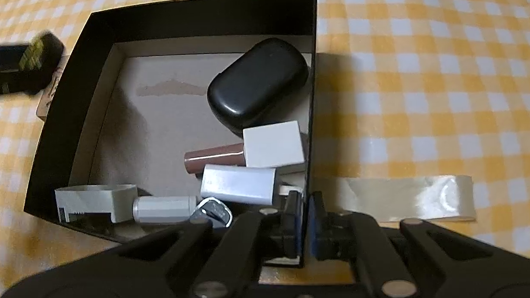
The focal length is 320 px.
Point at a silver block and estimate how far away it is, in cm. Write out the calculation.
Position in the image: (238, 186)
Opposite edges: (239, 203), (241, 166)
Apparent size = √((241 − 239)² + (203 − 166)²) = 37 px
Physical size ≈ 2.2 cm
Depth = focal length × physical size / apparent size = 320 × 2.2 / 37 = 19.0 cm
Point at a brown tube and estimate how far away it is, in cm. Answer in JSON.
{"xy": [213, 158], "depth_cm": 21.6}
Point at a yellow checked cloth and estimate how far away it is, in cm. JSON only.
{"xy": [430, 35], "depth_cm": 27.6}
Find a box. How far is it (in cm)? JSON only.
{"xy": [64, 95], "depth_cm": 19.8}
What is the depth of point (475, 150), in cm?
22.7
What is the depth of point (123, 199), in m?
0.181
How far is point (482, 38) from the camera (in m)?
0.276
